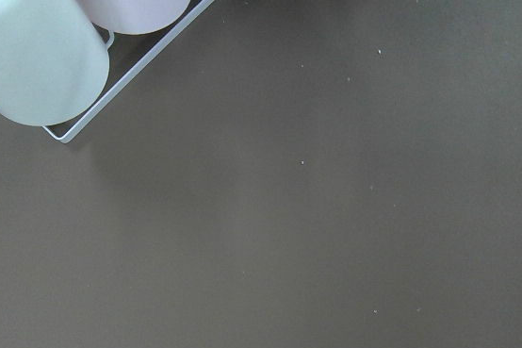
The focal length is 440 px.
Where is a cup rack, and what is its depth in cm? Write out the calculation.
Location: (132, 53)
Opposite edges: (109, 37), (141, 70)
Apparent span = √((141 − 109)² + (70 − 37)²) = 46 px
Physical span ≈ 3.4 cm
Depth = focal length × physical span ÷ apparent span = 440 × 3.4 ÷ 46 = 32.5 cm
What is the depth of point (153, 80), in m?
0.347
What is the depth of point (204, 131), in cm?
34.9
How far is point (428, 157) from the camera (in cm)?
35.9
